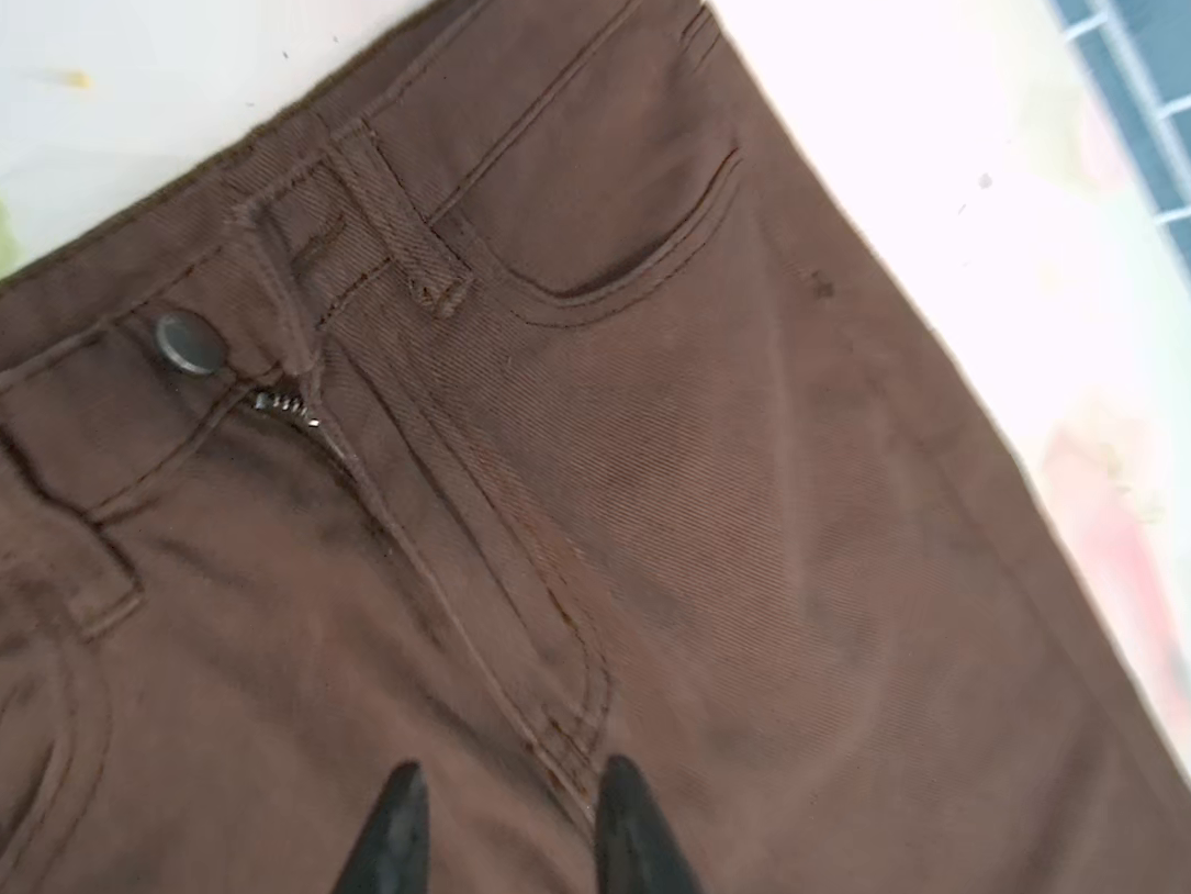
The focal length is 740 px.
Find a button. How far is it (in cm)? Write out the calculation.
Pixel: (186, 343)
Edges: (160, 315), (217, 372)
Size in pixels = sqrt((217 - 160)^2 + (372 - 315)^2) = 81 px
Actual size: about 2.0 cm
Depth = focal length * actual size / size in pixels = 740 * 2.0 / 81 = 18.3 cm
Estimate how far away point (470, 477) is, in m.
0.22
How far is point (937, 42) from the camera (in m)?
0.37
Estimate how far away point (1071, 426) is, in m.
0.39
